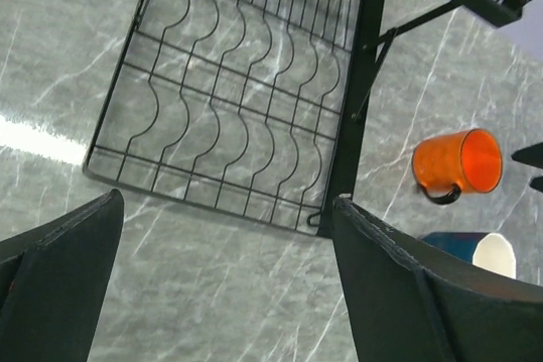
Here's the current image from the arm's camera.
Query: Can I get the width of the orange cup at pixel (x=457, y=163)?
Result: 8.0 cm
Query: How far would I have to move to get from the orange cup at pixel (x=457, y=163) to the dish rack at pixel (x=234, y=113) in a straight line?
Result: 30.3 cm
